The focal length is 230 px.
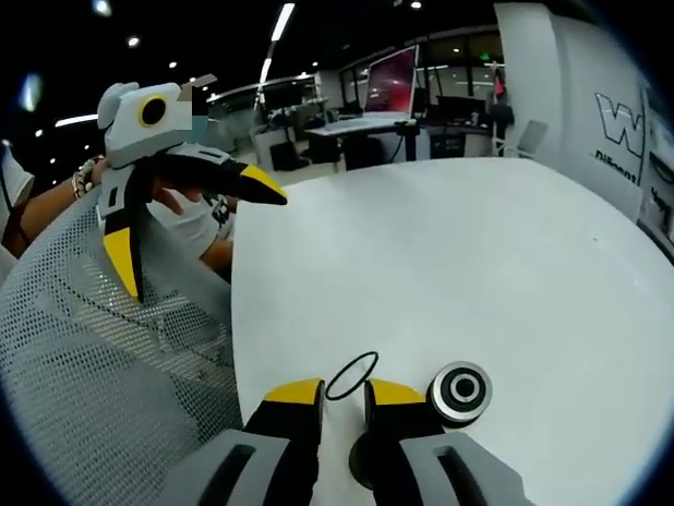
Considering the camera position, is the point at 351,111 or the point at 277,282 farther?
the point at 351,111

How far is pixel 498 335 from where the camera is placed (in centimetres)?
15.0

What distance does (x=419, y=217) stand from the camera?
32.0 cm

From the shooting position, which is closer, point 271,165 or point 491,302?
point 491,302

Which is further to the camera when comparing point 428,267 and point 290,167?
point 290,167

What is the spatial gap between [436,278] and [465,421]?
0.145m

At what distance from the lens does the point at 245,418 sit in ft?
0.406

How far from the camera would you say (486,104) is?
159.0cm

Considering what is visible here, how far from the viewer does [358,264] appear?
0.249 meters

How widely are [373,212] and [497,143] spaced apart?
2.233 meters

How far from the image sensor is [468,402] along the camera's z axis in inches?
3.91

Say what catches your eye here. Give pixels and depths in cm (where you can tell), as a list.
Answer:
- thin black rubber ring (353,375)
- metal wheel (462,388): 10.7 cm

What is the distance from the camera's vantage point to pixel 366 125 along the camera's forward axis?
53.2 cm

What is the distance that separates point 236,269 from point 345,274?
0.450 feet

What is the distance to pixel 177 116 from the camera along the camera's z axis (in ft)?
0.454

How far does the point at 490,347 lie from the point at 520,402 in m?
0.056

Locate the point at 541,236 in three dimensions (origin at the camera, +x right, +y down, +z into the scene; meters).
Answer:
(0.318, -0.032, 0.255)

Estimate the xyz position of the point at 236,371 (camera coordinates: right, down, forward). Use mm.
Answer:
(-83, 95, 157)
